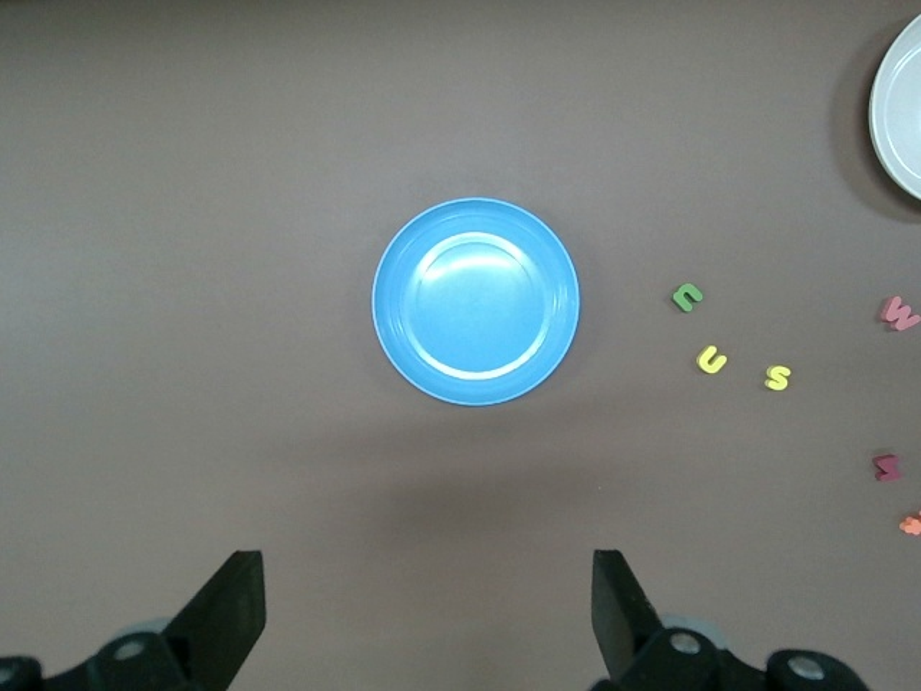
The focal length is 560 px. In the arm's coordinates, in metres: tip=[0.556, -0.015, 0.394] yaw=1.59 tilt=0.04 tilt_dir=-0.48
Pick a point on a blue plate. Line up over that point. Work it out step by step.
Blue plate: at (475, 301)
Spot straight below the gripper: (462, 366)
Gap right in the image ≈ 0.014 m
Gap up in the image ≈ 0.064 m
Image right, in the arm's axes = (cos(yaw), sin(yaw)) = (cos(1.59), sin(1.59)) = (-0.019, 1.000)
Image up, in the arm's axes = (-sin(yaw), cos(yaw)) = (-1.000, -0.019)
Move = gap right × image right + gap up × image up = 0.014 × (-0.019, 1.000) + 0.064 × (-1.000, -0.019) = (-0.064, 0.013) m
New position = tip + move = (0.556, -0.015) + (-0.064, 0.013) = (0.492, -0.002) m
Length of the move = √((-0.064)² + 0.013²) = 0.065 m
Lined up before moving (within 0.02 m)? 0.065 ≥ 0.02, so no
